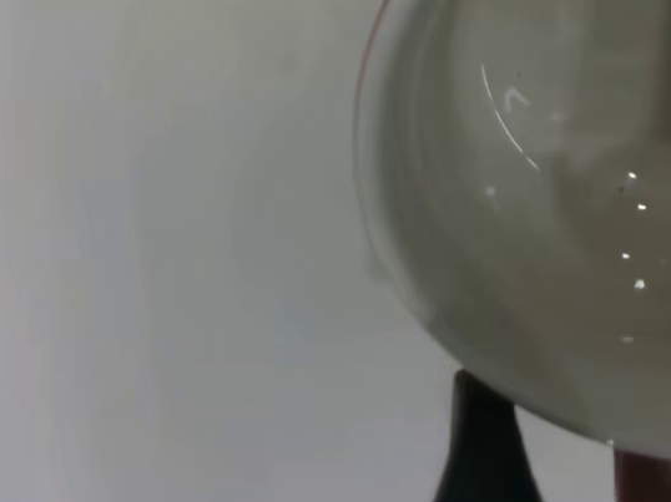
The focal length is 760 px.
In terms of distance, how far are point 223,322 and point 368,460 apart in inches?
2.43

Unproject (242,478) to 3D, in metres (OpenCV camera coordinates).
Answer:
(-0.031, 0.076, 0.257)

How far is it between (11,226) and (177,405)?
3.01 inches

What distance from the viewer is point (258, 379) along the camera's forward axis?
0.778 ft

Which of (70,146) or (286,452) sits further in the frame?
(286,452)

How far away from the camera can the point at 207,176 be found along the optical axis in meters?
0.213

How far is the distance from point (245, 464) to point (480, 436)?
16.5 cm

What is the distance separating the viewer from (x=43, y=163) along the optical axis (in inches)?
9.03

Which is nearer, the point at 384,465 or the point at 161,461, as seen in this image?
the point at 384,465

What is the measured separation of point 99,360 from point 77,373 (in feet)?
0.037

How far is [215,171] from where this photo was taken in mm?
212

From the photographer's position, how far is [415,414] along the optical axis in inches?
8.80

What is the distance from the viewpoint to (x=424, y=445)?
0.746ft

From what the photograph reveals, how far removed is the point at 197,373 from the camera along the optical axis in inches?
9.56

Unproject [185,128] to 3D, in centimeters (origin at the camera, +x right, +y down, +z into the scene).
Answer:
(-4.1, -3.3, 20.9)

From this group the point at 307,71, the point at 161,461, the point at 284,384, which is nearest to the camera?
the point at 307,71

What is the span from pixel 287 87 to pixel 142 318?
0.091 metres

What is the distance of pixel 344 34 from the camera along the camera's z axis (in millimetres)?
185

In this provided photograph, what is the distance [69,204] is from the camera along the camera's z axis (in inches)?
9.13

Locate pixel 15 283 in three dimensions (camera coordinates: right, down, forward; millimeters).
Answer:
(-103, 10, 252)

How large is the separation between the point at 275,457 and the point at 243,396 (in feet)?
0.077

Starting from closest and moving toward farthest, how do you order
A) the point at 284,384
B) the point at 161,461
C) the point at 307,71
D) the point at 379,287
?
1. the point at 307,71
2. the point at 379,287
3. the point at 284,384
4. the point at 161,461

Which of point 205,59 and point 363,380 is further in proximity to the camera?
point 363,380
